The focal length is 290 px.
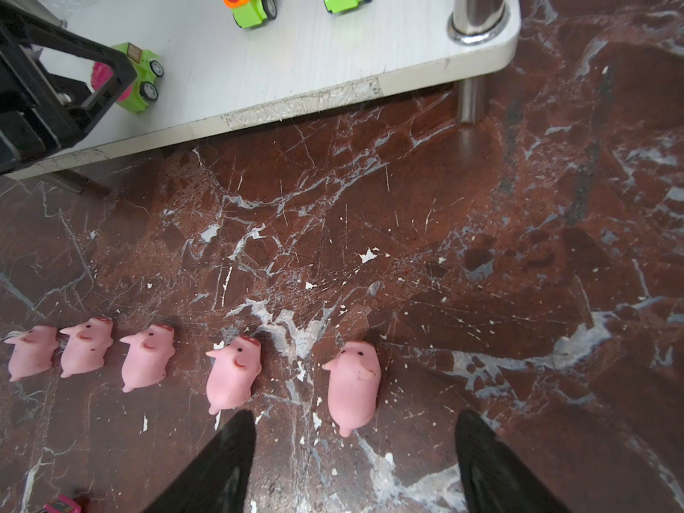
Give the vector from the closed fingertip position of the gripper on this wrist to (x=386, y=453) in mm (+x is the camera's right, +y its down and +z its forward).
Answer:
(25, 61, 80)

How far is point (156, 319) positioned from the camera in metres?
0.27

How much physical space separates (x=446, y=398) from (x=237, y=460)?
0.13 m

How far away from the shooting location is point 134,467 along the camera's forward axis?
0.24 m

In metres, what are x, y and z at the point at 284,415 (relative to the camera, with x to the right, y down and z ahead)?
(-0.040, 0.104, 0.204)

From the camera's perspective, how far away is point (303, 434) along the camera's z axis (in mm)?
195

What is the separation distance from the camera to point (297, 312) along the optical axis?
221 millimetres

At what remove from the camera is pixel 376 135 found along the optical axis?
0.781ft

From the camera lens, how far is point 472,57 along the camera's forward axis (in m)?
0.15

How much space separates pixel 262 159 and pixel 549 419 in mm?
280

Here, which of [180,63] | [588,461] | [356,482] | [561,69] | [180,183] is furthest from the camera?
[180,183]

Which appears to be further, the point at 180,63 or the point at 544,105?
the point at 180,63

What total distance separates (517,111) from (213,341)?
0.931ft

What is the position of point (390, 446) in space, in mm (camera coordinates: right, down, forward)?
(30, 108, 175)

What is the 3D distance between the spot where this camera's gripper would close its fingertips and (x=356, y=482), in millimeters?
113

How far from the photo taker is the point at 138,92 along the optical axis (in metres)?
0.24

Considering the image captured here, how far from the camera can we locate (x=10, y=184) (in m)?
0.45

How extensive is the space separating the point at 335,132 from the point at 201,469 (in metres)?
0.24

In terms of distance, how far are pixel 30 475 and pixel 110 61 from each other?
1.141 ft

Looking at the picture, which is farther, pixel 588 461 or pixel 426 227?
pixel 426 227

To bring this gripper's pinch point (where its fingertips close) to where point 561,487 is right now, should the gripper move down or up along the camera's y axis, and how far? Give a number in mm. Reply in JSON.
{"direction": "down", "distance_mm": 58}

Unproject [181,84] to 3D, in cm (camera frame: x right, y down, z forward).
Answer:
(-13.0, -13.0, 24.0)

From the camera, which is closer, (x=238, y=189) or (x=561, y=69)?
(x=561, y=69)

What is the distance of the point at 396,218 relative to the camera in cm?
21.2

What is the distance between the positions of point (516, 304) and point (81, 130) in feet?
0.92

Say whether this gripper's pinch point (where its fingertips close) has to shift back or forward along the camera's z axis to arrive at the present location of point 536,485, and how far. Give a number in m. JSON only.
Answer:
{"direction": "back", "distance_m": 0.032}

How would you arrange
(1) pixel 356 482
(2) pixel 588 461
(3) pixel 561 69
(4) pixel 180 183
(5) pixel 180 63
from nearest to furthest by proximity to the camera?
(2) pixel 588 461, (1) pixel 356 482, (3) pixel 561 69, (5) pixel 180 63, (4) pixel 180 183
